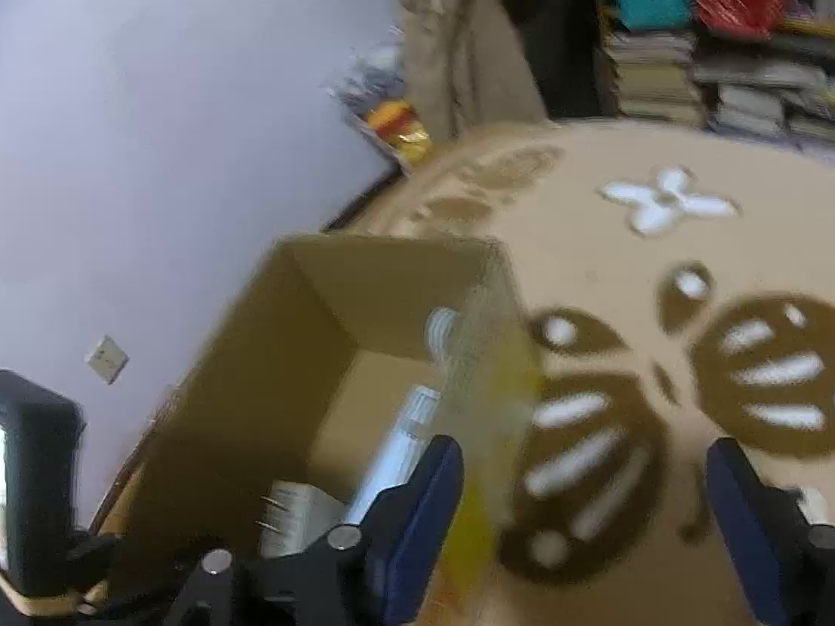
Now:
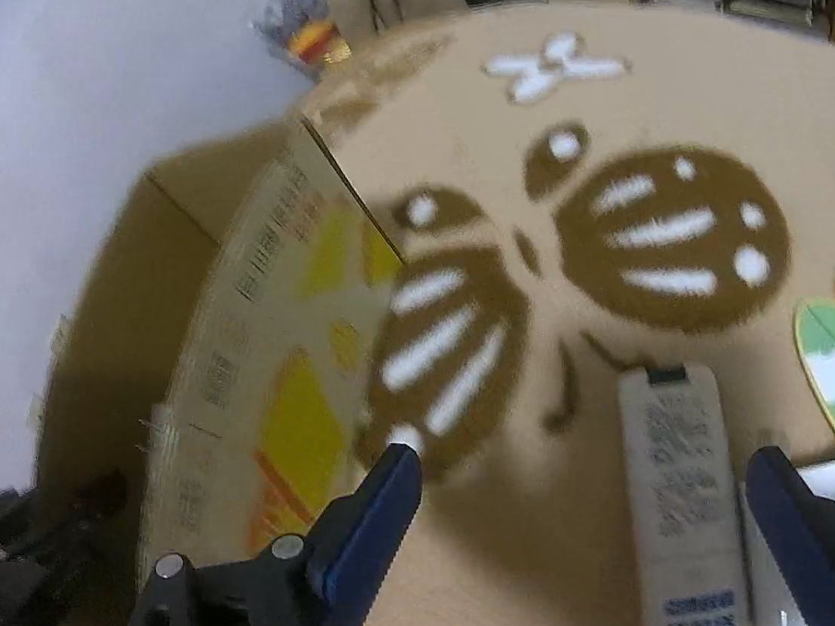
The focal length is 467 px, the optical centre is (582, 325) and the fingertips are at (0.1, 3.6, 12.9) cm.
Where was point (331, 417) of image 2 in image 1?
[488, 521]
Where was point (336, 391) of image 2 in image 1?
[491, 497]
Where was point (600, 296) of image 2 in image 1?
[729, 427]
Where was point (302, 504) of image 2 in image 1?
[454, 599]
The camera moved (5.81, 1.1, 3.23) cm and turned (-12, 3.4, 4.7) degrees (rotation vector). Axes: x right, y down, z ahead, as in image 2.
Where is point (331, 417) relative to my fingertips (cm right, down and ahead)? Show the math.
Same point in image 1: (488, 521)
Lens distortion: too large to triangulate
Depth ≈ 17.6 cm
Right of the camera ≈ -10.7 cm
Down from the camera ≈ 3.9 cm
From the fingertips = (right, down, depth) - fingertips = (-10.7, 3.9, 17.6) - (0.1, 3.6, 12.9) = (-10.8, 0.3, 4.7) cm
Would closing now pinch that exact spot? no
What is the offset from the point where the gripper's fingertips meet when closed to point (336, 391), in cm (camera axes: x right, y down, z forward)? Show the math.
Same point in image 1: (491, 497)
Lens distortion: too large to triangulate
Depth ≈ 18.1 cm
Right of the camera ≈ -10.7 cm
Down from the camera ≈ 2.9 cm
From the fingertips = (right, down, depth) - fingertips = (-10.7, 2.9, 18.1) - (0.1, 3.6, 12.9) = (-10.8, -0.7, 5.2) cm
Would closing now pinch that exact spot? no
